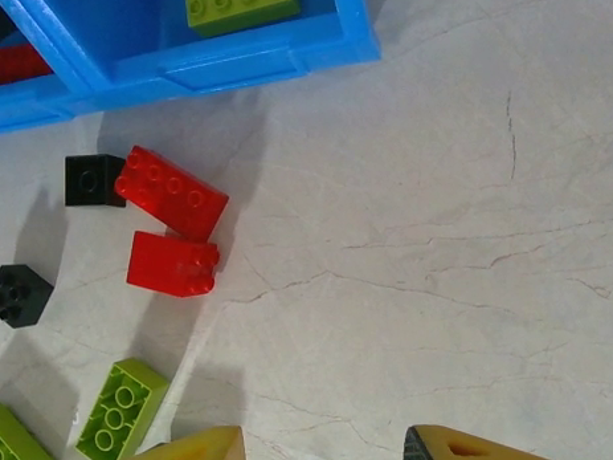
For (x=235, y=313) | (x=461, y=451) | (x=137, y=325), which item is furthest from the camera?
(x=137, y=325)

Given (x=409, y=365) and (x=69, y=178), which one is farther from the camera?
(x=69, y=178)

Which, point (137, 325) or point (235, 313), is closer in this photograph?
point (235, 313)

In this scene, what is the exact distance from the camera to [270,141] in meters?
0.32

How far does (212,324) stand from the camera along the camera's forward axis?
0.32 m

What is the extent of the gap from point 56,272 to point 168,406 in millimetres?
122

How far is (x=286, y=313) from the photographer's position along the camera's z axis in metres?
0.31

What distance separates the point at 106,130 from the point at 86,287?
0.10 metres

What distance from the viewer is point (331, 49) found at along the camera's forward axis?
0.26m

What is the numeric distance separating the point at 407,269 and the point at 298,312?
6.8cm

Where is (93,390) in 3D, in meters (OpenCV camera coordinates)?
(-0.144, 0.108, 0.347)

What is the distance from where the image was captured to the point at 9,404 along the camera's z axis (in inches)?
14.44

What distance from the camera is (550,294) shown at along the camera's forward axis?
26.4 centimetres

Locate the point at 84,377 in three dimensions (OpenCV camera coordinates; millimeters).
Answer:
(-151, 100, 349)

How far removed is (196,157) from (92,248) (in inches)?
3.83

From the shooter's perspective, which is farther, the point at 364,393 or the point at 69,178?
the point at 69,178

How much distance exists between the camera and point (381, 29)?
0.30 metres

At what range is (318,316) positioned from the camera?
301 mm

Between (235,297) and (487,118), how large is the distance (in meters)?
0.18

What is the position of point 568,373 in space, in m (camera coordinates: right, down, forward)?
(0.135, 0.073, 0.260)

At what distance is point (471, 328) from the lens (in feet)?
0.90

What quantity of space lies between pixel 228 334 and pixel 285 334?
3.7 cm

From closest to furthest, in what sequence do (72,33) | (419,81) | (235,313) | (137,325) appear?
(72,33) < (419,81) < (235,313) < (137,325)
